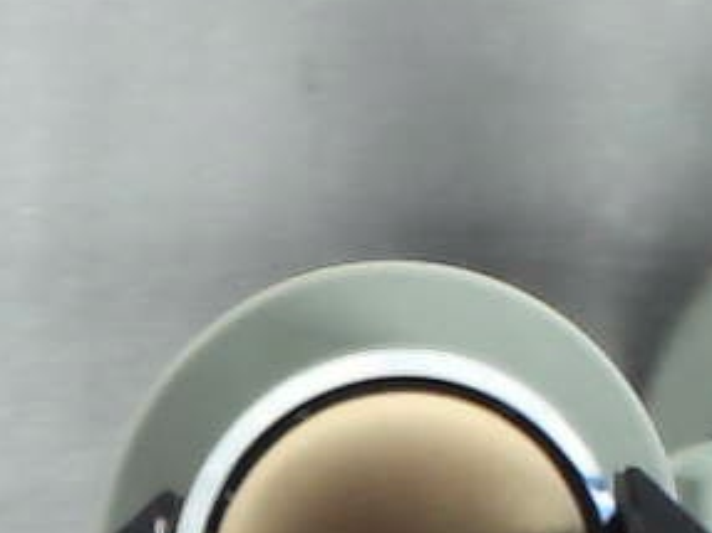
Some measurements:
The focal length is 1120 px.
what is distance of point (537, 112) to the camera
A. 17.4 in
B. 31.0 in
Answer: A
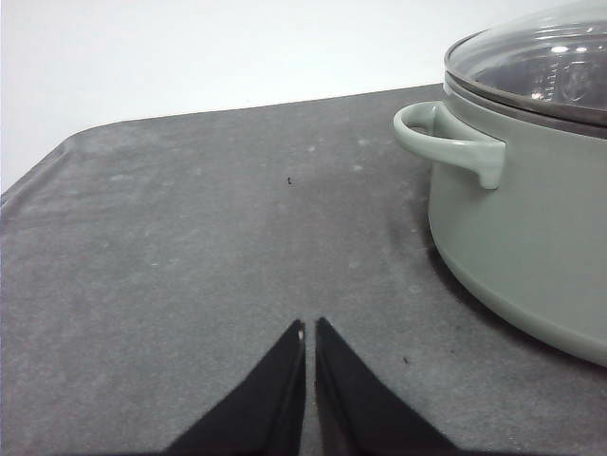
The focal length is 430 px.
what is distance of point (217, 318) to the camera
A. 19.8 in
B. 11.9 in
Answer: B
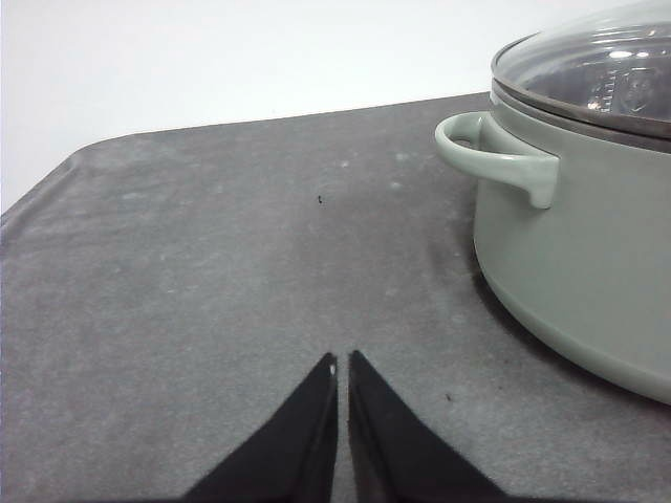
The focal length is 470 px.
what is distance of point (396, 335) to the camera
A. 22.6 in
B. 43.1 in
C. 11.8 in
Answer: C
